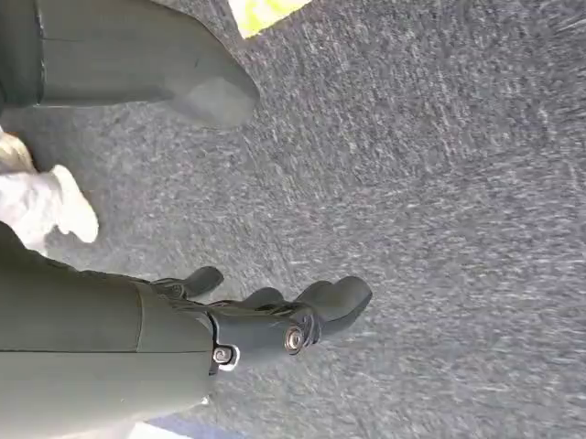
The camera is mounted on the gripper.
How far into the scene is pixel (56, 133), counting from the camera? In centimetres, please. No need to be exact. 103 cm.
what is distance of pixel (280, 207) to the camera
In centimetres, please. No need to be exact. 77 cm.
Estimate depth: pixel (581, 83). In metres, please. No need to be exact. 0.48 m.
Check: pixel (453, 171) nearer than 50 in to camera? Yes.
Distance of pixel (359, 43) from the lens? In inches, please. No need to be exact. 23 in.
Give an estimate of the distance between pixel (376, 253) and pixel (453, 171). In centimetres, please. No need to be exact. 20 cm.
